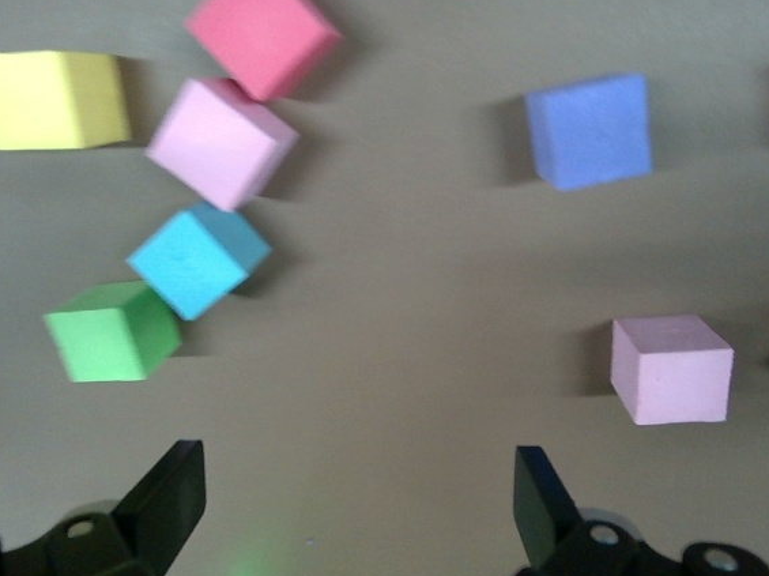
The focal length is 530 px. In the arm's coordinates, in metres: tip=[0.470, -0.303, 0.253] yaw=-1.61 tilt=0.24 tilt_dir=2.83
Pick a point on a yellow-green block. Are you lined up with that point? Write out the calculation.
Yellow-green block: pixel (37, 100)
Spot straight below the gripper: (401, 247)
Offset right in the image: about -0.227 m
Offset up in the image: about 0.114 m
Image right, in the arm's axes = (cos(yaw), sin(yaw)) = (cos(-1.61), sin(-1.61)) = (-0.039, -0.999)
Image up, in the arm's axes = (-sin(yaw), cos(yaw)) = (0.999, -0.039)
Move = offset right * image right + offset up * image up = -0.227 * (-0.039, -0.999) + 0.114 * (0.999, -0.039) = (0.123, 0.222) m
New position = tip + move = (0.470, -0.303) + (0.123, 0.222) = (0.593, -0.081) m
Length of the move = sqrt(0.123^2 + 0.222^2) = 0.254 m
Lined up (within 0.02 m)? 0.254 >= 0.02, so no
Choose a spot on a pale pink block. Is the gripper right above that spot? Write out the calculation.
Pale pink block: pixel (218, 138)
Spot straight below the gripper: (401, 247)
Offset right in the image: about -0.111 m
Offset up in the image: about 0.089 m
Image right, in the arm's axes = (cos(yaw), sin(yaw)) = (cos(-1.61), sin(-1.61)) = (-0.039, -0.999)
Image up, in the arm's axes = (-sin(yaw), cos(yaw)) = (0.999, -0.039)
Move = offset right * image right + offset up * image up = -0.111 * (-0.039, -0.999) + 0.089 * (0.999, -0.039) = (0.093, 0.107) m
New position = tip + move = (0.470, -0.303) + (0.093, 0.107) = (0.563, -0.196) m
Length of the move = sqrt(0.093^2 + 0.107^2) = 0.142 m
Lined up (within 0.02 m)? 0.142 >= 0.02, so no
